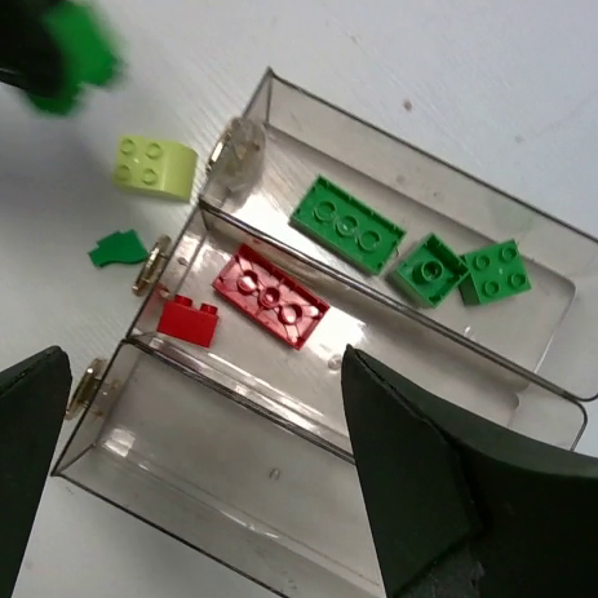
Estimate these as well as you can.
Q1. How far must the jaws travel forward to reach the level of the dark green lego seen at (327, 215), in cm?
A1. 15.8 cm

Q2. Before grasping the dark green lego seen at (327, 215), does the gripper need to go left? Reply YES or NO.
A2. NO

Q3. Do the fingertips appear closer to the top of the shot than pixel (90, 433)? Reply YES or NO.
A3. YES

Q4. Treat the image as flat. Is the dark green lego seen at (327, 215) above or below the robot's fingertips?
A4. above

